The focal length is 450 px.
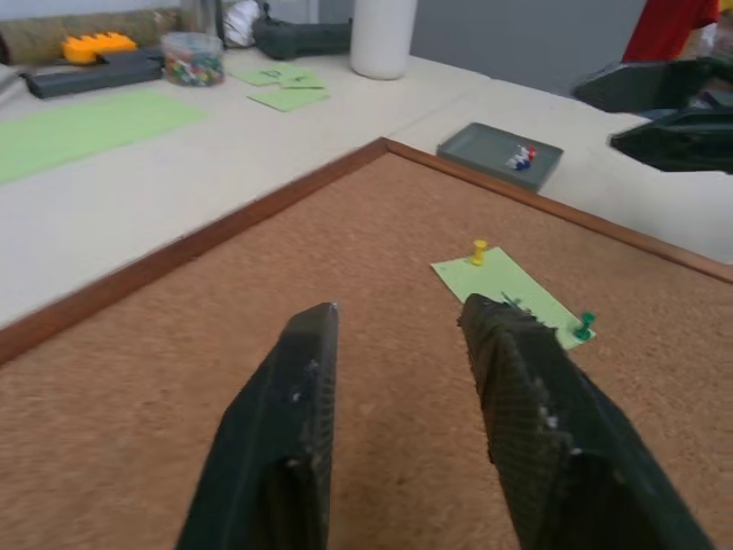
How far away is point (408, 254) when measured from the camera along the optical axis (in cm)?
25.1

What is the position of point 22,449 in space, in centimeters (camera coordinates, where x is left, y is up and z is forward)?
(11.2, -5.6, 14.5)

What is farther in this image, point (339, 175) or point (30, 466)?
point (339, 175)

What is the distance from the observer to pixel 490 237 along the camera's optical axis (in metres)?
0.275

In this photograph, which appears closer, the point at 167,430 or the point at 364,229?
the point at 167,430

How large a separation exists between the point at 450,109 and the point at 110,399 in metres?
0.461

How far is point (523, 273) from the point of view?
9.81 inches

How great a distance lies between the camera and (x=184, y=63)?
1.503 feet

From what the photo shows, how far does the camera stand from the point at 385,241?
25.9cm

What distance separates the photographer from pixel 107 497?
0.136 metres

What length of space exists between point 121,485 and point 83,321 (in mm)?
82

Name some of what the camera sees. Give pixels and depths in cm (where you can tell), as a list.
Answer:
- note [517, 299]
- yellow pin [478, 252]: 24.8 cm
- tray [497, 154]: 40.8 cm

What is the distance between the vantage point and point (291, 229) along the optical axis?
25.8 cm

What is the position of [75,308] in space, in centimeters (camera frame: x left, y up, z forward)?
(12.6, -1.3, 19.3)

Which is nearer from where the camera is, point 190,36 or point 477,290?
point 477,290

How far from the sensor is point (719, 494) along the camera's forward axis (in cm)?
15.8

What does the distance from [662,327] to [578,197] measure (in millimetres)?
165

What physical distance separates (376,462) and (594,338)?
126 millimetres
